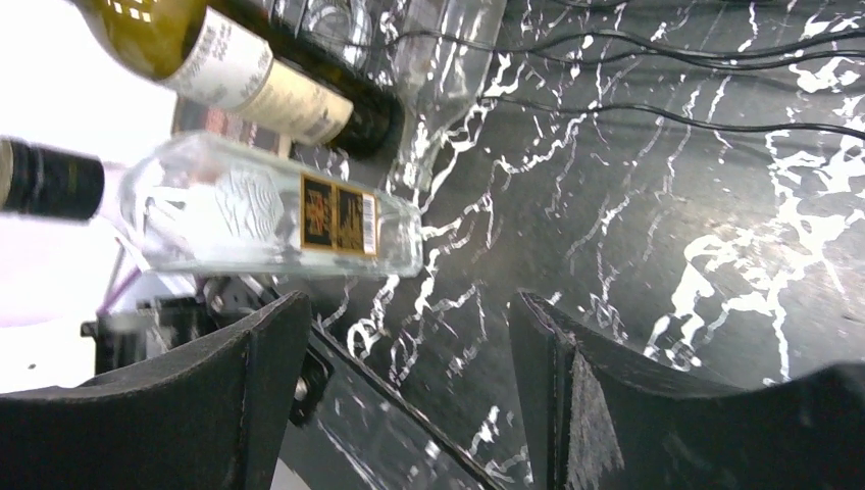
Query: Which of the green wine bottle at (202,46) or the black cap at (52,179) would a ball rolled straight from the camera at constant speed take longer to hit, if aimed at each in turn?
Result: The green wine bottle
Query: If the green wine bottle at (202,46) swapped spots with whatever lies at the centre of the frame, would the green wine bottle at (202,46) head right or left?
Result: Right
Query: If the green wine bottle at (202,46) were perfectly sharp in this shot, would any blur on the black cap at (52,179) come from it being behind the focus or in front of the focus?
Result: In front of the focus
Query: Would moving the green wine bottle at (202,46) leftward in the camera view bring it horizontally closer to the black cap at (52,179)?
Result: Yes
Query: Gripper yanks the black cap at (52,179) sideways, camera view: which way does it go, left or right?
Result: Right
